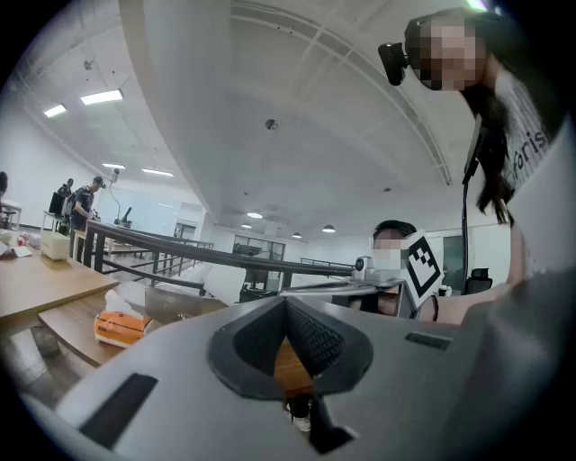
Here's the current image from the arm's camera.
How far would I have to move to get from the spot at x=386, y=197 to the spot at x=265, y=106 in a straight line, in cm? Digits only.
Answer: 394.1
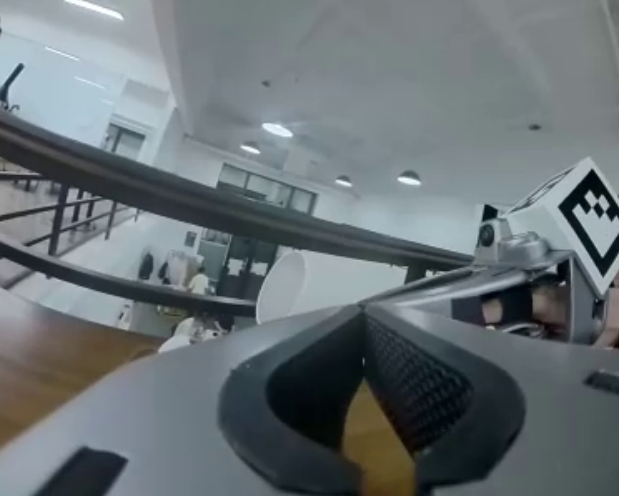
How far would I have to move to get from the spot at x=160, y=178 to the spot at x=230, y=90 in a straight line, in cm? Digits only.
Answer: 478.1
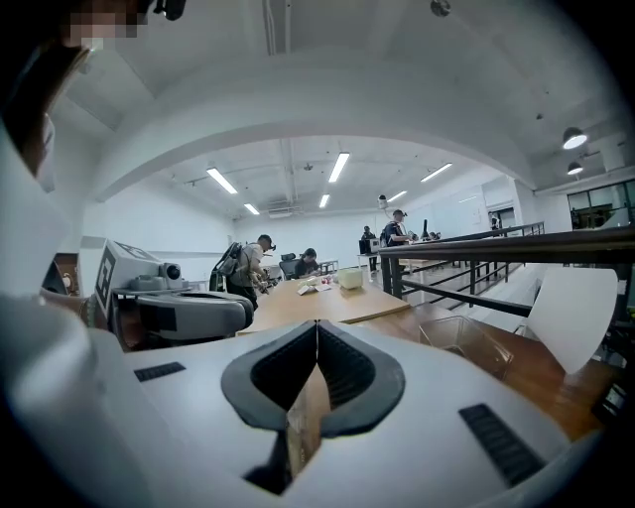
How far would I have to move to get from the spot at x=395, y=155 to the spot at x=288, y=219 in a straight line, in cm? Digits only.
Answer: 407.1
